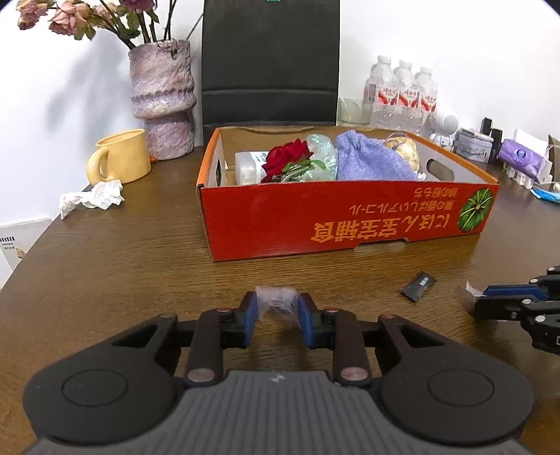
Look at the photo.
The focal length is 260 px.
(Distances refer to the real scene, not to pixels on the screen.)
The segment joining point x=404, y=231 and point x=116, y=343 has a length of 0.25 meters.
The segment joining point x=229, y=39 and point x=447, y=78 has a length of 0.59 meters.
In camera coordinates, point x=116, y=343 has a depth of 0.07 meters.
